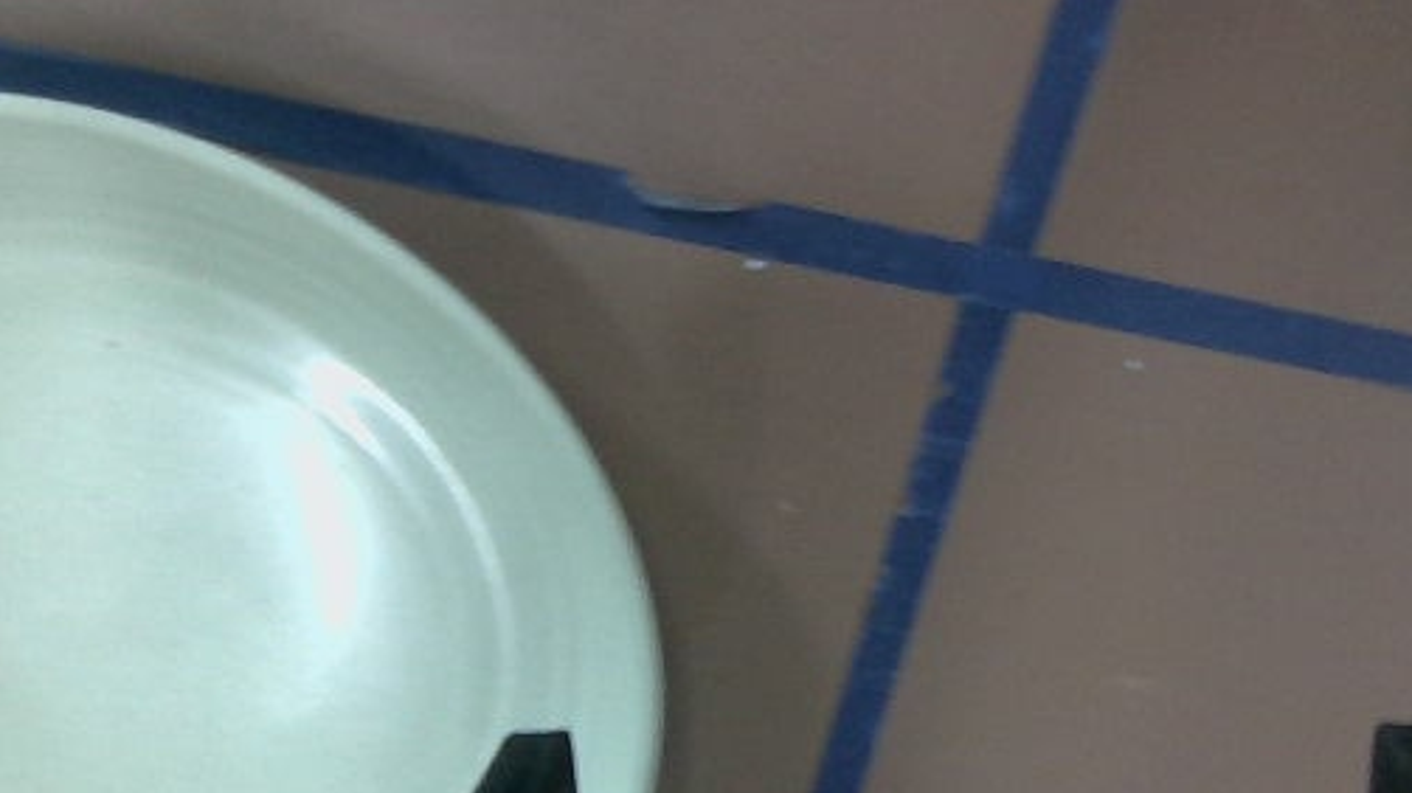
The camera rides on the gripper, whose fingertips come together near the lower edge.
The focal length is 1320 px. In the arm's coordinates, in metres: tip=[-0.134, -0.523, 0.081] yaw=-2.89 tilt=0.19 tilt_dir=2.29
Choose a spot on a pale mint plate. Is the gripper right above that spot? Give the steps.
Pale mint plate: at (293, 546)
Spot straight below the gripper: (909, 488)
Offset right in the image: about -0.106 m
Offset up in the image: about -0.004 m
Image right, in the arm's axes = (cos(yaw), sin(yaw)) = (cos(-2.89), sin(-2.89)) = (-0.969, -0.249)
Image up, in the arm's axes = (-sin(yaw), cos(yaw)) = (0.249, -0.969)
Move = offset right * image right + offset up * image up = -0.106 * (-0.969, -0.249) + (-0.004) * (0.249, -0.969) = (0.102, 0.030) m
Goal = tip + move = (-0.134, -0.523) + (0.102, 0.030) = (-0.032, -0.493) m
Length of the move = sqrt(0.102^2 + 0.030^2) = 0.106 m
Lined up (within 0.02 m)? 0.106 >= 0.02, so no
